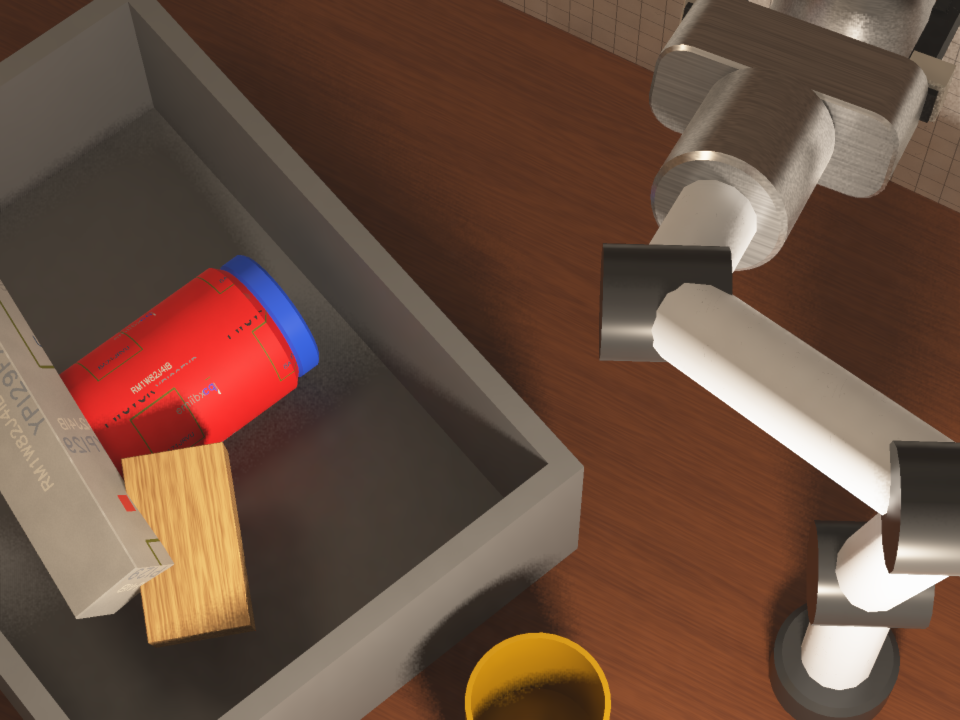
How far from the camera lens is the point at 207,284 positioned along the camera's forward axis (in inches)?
53.99

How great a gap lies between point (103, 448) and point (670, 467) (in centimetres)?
32.7

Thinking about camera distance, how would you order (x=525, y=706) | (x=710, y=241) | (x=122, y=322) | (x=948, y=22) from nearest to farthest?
(x=710, y=241), (x=948, y=22), (x=525, y=706), (x=122, y=322)

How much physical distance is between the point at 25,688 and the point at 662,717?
0.350 meters

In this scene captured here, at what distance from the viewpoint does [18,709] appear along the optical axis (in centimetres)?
132.0

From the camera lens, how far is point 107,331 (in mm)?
1447

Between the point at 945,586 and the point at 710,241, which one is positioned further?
the point at 945,586

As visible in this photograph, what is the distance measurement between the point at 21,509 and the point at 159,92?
12.16 inches

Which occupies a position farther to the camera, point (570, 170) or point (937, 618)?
point (570, 170)

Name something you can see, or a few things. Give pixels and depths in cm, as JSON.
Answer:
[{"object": "block", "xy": [194, 543], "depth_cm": 129.5}]

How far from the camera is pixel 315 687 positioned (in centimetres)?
124.9

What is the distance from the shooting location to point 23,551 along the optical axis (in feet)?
4.554

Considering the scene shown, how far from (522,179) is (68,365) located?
0.295 m

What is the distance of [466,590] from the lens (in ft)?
4.274

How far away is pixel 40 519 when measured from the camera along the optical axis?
50.53 inches

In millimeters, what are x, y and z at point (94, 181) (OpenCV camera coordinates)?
(-234, -109, 1490)

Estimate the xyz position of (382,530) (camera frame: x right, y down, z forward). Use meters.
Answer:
(-0.055, 0.097, 1.392)

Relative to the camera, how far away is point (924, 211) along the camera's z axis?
148.0 cm
